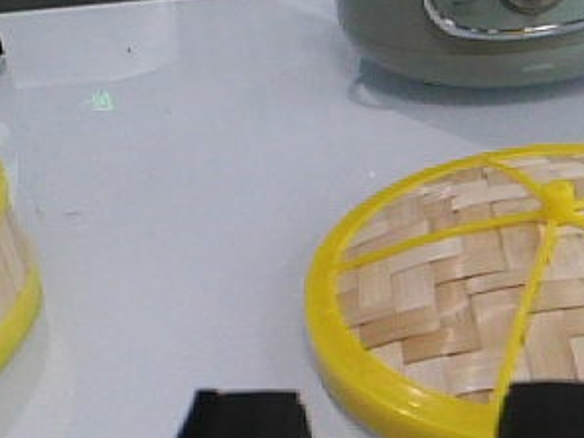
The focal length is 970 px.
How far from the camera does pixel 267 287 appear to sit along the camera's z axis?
46.0 centimetres

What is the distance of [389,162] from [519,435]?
45.5 centimetres

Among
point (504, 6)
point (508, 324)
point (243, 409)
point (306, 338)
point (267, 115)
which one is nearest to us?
point (243, 409)

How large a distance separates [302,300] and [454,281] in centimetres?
8.8

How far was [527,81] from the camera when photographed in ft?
1.886

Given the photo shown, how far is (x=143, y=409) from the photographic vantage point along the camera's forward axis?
40.0 centimetres

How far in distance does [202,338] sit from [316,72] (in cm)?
30.5

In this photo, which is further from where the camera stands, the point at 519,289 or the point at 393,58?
the point at 393,58

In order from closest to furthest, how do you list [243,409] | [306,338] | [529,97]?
[243,409] < [306,338] < [529,97]

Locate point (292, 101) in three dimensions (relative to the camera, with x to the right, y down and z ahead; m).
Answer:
(0.001, -0.079, 0.651)

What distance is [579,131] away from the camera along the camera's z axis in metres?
0.546

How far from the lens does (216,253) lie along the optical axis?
495mm

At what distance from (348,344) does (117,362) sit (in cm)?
11.0

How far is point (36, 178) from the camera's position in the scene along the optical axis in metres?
0.610

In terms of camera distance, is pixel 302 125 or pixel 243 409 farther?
pixel 302 125

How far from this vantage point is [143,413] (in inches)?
15.66

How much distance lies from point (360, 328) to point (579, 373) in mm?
90

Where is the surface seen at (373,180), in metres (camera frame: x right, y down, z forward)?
(0.045, -0.021, 0.535)

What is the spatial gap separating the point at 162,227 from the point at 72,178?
0.330 ft

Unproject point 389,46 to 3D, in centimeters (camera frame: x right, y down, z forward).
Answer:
(6.1, -10.8, 60.1)

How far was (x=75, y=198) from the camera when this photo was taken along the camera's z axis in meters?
0.577

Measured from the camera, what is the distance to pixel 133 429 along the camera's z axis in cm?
39.0
